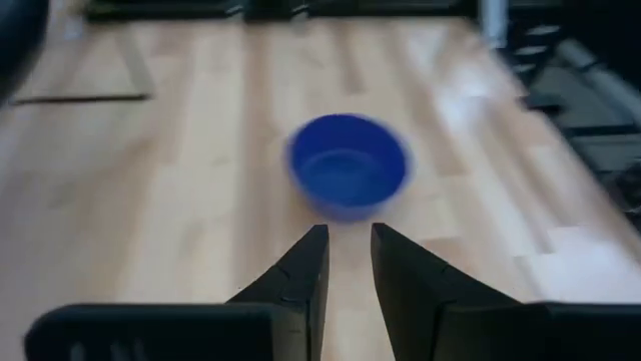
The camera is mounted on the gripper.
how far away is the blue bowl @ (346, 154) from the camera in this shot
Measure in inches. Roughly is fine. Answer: Maybe 14 inches.
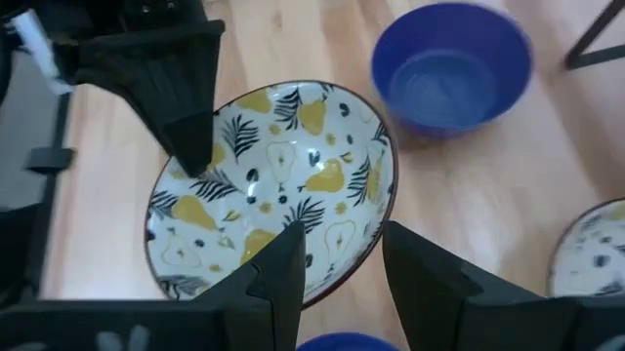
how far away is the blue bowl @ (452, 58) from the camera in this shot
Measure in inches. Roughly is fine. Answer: Maybe 11 inches.
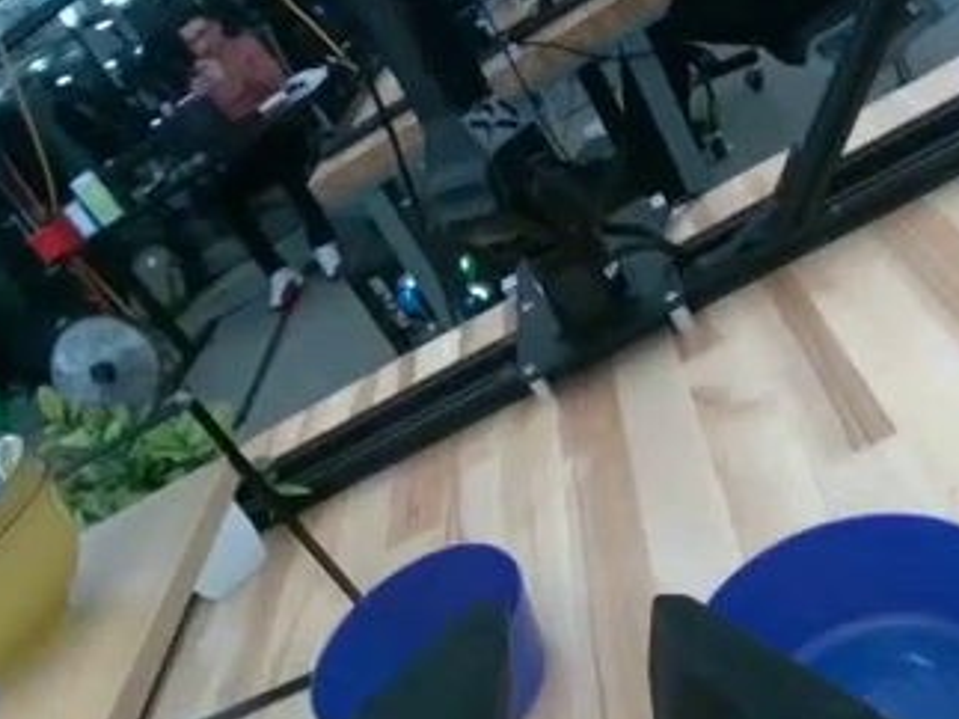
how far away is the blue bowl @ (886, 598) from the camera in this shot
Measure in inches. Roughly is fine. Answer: Maybe 14 inches.
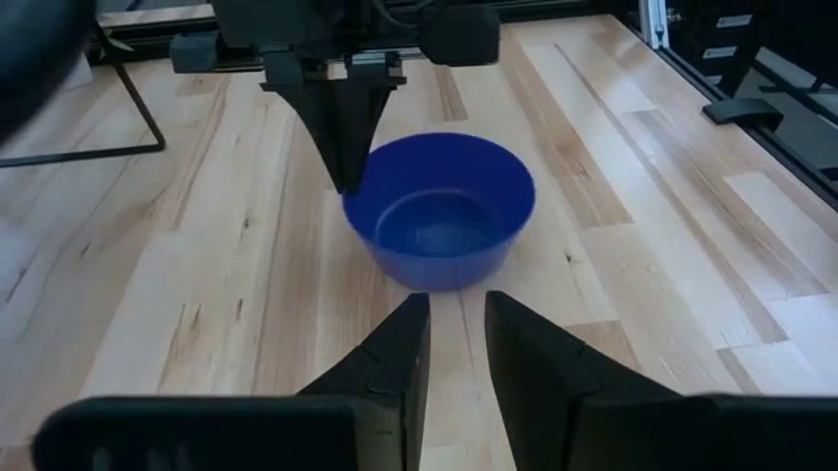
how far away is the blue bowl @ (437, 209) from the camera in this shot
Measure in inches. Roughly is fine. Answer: Maybe 12 inches.
